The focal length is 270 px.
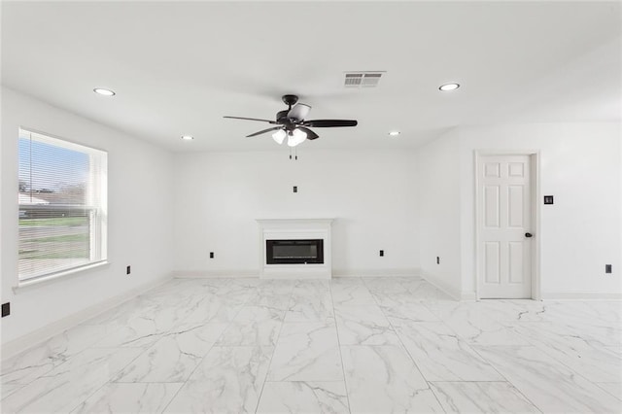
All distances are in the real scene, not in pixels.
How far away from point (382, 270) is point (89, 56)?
501cm

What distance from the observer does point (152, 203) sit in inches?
183

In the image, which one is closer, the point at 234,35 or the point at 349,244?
the point at 234,35

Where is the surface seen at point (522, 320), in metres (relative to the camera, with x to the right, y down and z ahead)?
(2.43, 1.30, 3.14)

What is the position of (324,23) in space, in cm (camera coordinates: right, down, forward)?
(8, -111, 166)

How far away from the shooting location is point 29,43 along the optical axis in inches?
71.2

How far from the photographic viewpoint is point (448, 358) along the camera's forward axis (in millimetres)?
2354

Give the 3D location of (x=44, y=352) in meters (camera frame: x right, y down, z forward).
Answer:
(-2.44, 1.33, 2.50)

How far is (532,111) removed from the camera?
327 cm

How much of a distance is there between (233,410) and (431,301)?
2.97 m

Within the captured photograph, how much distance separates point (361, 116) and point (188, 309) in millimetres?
3312

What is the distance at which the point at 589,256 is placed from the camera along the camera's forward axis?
149 inches

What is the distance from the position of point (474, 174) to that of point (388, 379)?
298cm

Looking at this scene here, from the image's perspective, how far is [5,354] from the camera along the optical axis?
240cm

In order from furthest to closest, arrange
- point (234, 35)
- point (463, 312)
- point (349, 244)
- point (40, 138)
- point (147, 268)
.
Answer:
1. point (349, 244)
2. point (147, 268)
3. point (463, 312)
4. point (40, 138)
5. point (234, 35)

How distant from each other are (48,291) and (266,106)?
2971 millimetres

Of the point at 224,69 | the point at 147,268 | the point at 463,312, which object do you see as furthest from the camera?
the point at 147,268

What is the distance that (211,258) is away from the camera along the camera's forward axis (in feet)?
17.5

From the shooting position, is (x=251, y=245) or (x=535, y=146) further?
(x=251, y=245)

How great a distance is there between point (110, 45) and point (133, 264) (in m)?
3.34

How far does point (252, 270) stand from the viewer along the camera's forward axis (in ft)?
17.4

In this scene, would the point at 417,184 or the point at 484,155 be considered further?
the point at 417,184

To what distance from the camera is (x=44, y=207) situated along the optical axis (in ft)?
9.36
